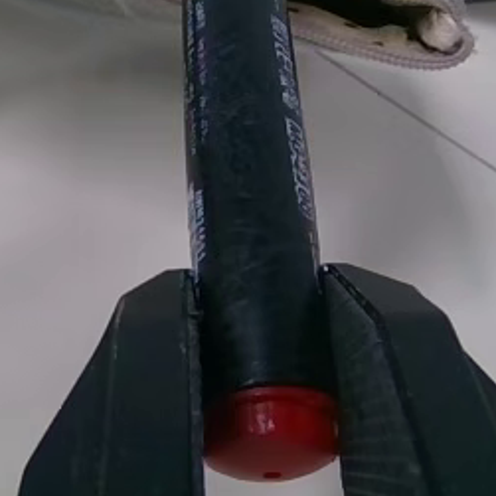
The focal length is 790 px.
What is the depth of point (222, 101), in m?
0.113
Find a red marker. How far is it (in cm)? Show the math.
Location: (248, 202)
Edges: (188, 168), (308, 160)
Size in the image = sqrt((308 - 188)^2 + (168 - 160)^2) = 120 px
True size ≈ 1.7 cm
Depth = focal length * true size / size in the image = 790 * 1.7 / 120 = 11.2 cm
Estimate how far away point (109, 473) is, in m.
0.063
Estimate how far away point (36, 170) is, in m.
0.214
